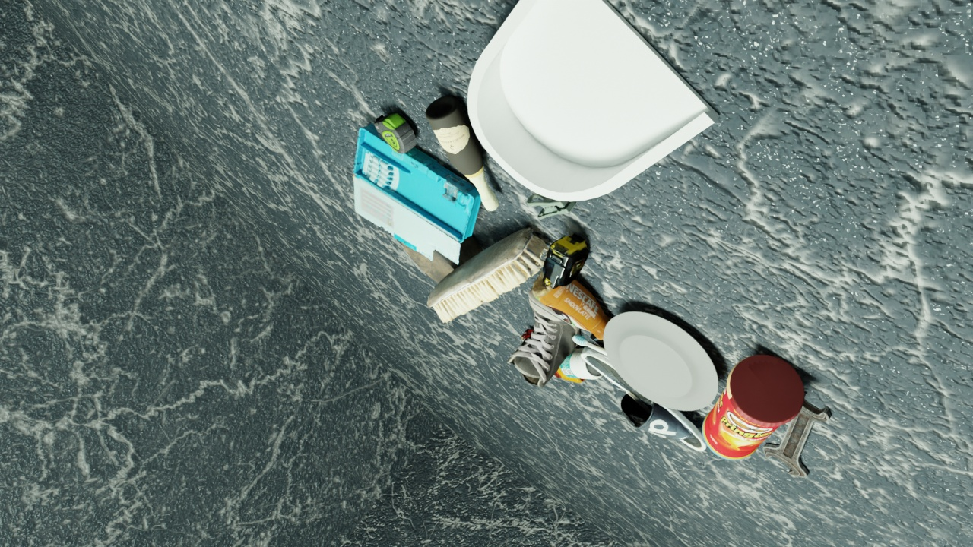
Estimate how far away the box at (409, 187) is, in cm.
111.0
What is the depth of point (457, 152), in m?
0.902
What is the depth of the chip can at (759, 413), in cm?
91.1
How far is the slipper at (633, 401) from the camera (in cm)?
116.6
